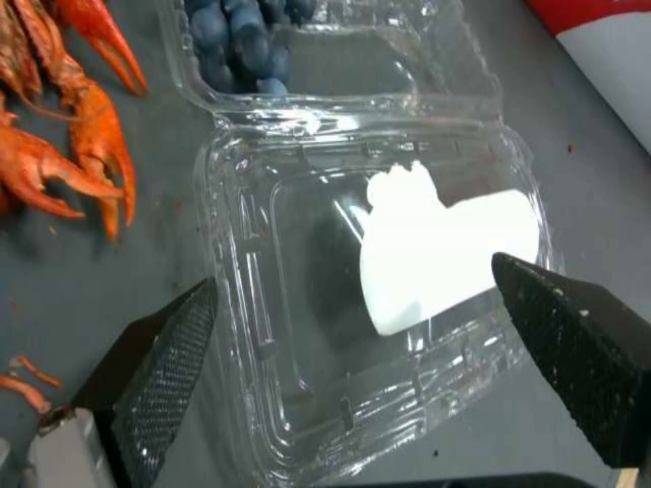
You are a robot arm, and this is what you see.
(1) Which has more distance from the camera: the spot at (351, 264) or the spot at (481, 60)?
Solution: The spot at (481, 60).
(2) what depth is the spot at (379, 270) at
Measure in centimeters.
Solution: 13.4 centimetres.
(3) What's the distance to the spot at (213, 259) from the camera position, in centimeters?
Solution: 14.1 centimetres.
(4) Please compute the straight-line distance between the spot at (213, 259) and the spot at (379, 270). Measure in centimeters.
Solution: 7.0 centimetres.
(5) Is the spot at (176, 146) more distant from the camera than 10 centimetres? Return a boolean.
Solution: True
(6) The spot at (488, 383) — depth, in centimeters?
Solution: 17.0 centimetres.
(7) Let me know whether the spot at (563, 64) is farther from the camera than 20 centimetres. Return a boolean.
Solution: True
